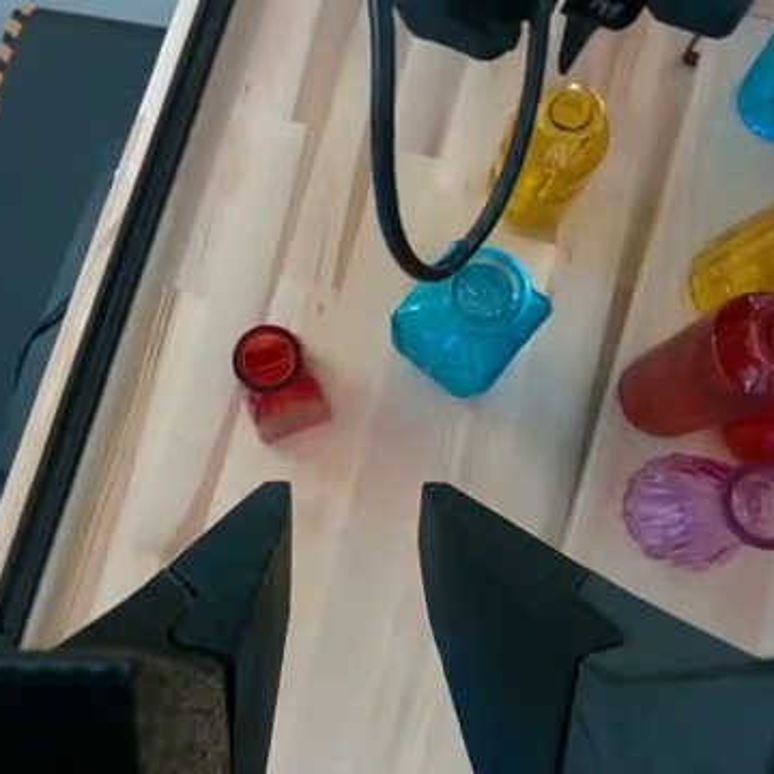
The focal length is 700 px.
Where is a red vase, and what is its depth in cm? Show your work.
Position in the image: (289, 407)
Edge pixels: (247, 392), (305, 368)
Apparent size = √((305 − 247)² + (392 − 368)²) = 63 px
Actual size ≈ 3.3 cm
Depth = focal length × actual size / apparent size = 700 × 3.3 / 63 = 36.7 cm
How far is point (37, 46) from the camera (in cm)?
152.6
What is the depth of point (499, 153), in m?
0.472
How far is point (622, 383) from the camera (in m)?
0.408
